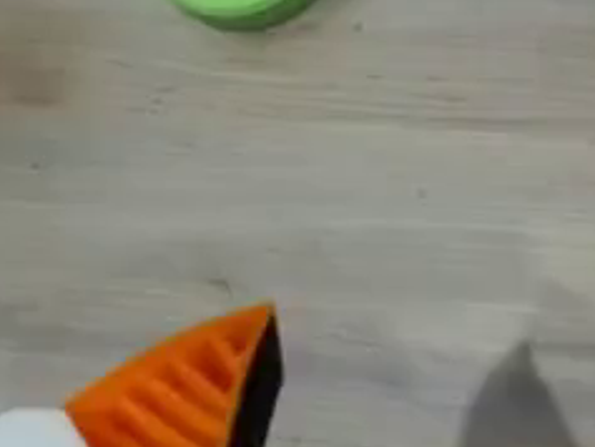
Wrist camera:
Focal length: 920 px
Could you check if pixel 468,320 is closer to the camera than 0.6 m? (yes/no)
Yes.
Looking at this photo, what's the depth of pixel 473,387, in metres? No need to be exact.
0.37 m.
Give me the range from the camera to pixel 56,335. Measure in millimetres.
447 mm.
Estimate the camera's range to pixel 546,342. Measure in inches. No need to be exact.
14 in.
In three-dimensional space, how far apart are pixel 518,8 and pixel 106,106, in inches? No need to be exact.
8 in.
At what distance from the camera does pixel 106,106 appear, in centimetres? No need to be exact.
46 cm.
